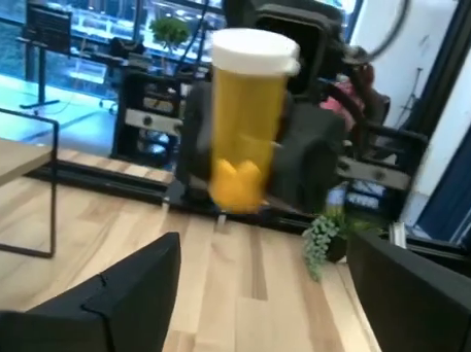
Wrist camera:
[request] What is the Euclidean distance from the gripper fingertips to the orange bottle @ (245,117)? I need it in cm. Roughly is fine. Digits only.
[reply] 4
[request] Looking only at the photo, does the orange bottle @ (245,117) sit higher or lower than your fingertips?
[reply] higher
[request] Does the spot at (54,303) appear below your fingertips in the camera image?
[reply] yes
